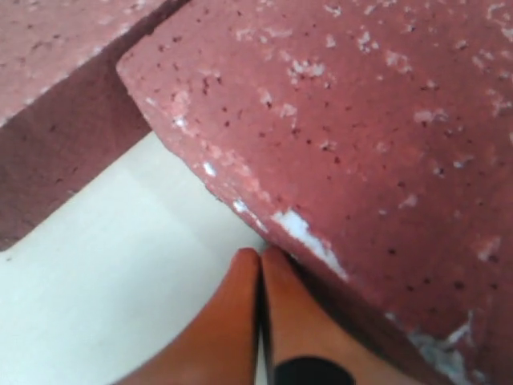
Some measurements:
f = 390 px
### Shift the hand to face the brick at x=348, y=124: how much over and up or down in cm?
Right by 2.0 cm and up by 5.0 cm.

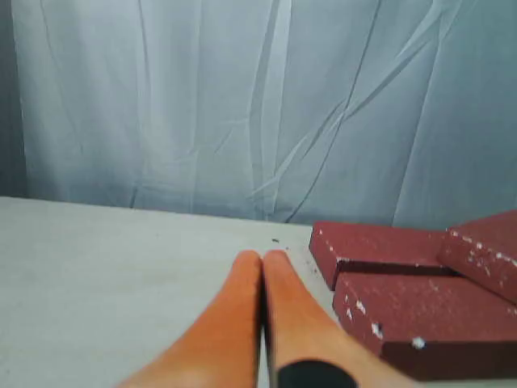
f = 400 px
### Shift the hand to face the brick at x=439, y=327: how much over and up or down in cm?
Right by 19.0 cm and down by 22.7 cm.

